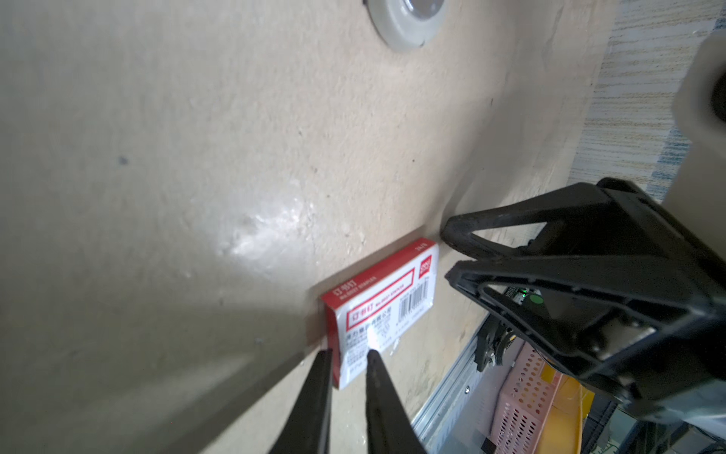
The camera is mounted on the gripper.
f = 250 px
**Question:** Estimate depth: point (413,54).
a. 49 mm
b. 186 mm
c. 96 mm
**Answer:** c

**Question:** Does point (618,77) lie beyond 300 mm of the camera?
a. No
b. Yes
**Answer:** b

**Question:** Estimate the camera's range to point (421,89).
a. 188 mm
b. 105 mm
c. 339 mm
d. 58 mm
**Answer:** b

**Question:** For this image, is point (282,173) less than 100 mm away from the camera?
a. Yes
b. No
**Answer:** a

**Question:** If I'm looking through this camera, how far away is point (228,229)?
a. 198 mm
b. 115 mm
c. 342 mm
d. 67 mm
**Answer:** d

**Question:** 220 mm — is point (629,148) closer than that to the camera?
a. No
b. Yes
**Answer:** a

**Question:** what is distance of point (500,434) to the camera
a. 597 mm
b. 2302 mm
c. 1173 mm
**Answer:** a

